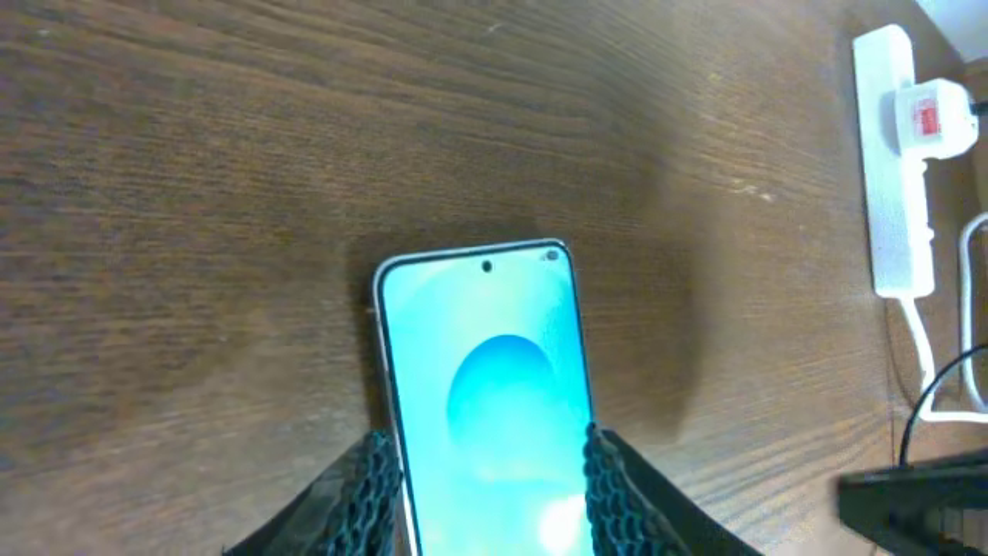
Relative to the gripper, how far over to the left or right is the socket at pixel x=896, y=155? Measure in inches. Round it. 12 in right
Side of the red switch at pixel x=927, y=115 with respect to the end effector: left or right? right
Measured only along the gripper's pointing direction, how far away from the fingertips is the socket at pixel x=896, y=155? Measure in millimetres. 300 mm
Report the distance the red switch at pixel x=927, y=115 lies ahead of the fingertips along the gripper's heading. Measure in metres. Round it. 0.29 m
